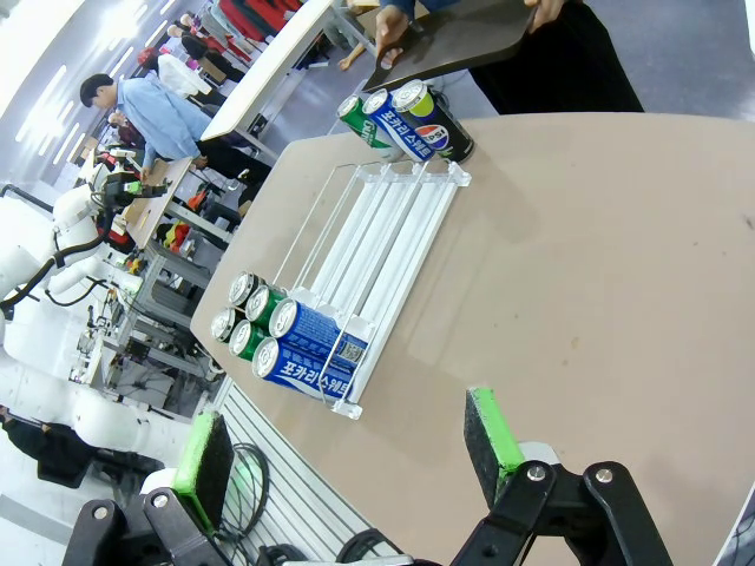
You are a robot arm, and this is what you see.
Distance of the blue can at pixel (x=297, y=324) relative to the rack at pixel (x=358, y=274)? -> 196 millimeters
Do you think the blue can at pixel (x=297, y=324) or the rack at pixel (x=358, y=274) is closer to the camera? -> The blue can
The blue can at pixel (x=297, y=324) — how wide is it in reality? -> 51 millimeters
